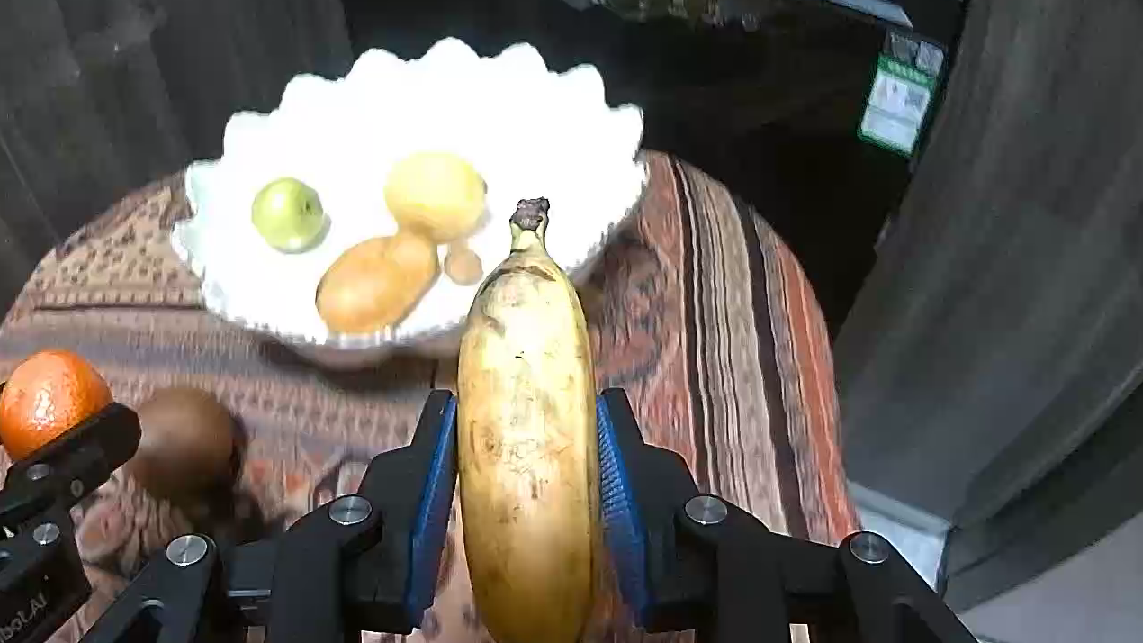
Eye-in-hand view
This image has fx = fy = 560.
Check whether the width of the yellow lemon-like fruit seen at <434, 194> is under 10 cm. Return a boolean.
true
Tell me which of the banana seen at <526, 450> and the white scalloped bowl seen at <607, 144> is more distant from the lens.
the white scalloped bowl
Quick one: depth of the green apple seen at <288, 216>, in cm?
32.2 cm
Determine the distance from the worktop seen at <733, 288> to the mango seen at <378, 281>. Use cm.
20.1 cm
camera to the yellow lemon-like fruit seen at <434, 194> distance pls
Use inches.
12.4 in
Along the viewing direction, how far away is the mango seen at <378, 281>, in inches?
11.0 in
